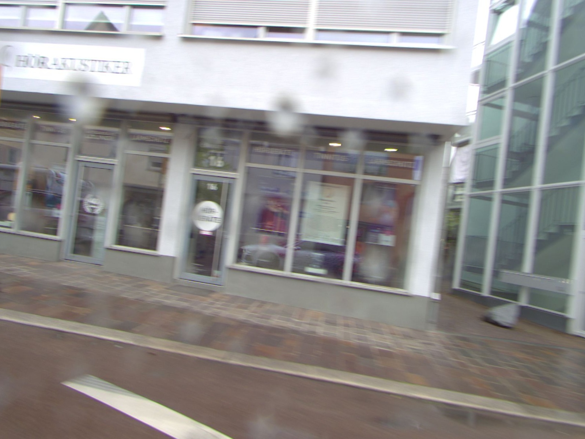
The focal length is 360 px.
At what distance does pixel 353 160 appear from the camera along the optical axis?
7062 millimetres

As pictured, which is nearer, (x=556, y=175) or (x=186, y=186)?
(x=186, y=186)

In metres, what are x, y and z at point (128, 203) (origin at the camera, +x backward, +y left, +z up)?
(-13.79, 6.40, 0.61)

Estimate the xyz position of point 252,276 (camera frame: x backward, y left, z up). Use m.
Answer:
(-7.11, 0.81, -1.08)

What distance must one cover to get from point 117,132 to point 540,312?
11.2 meters

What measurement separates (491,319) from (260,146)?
6.40 meters

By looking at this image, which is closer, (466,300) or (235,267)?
(235,267)

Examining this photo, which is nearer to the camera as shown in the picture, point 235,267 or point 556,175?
point 235,267

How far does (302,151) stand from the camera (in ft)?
23.4

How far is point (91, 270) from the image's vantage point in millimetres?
7391

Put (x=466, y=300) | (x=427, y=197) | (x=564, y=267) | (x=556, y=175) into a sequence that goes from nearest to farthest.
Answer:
(x=427, y=197) → (x=564, y=267) → (x=466, y=300) → (x=556, y=175)

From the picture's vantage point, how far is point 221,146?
24.5 feet

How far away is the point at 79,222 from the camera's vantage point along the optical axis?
8.79 metres

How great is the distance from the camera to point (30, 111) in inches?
305

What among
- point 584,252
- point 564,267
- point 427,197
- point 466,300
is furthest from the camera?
point 466,300

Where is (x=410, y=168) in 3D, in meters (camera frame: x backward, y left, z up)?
(-6.93, -2.22, 0.92)

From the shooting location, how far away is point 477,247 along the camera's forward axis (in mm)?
13698

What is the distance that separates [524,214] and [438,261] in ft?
26.0

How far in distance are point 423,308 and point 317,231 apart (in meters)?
2.41

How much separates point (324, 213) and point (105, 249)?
4752mm

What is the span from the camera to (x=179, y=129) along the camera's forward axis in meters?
7.44

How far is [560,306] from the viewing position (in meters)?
9.92

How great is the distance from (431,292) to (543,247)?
25.7ft
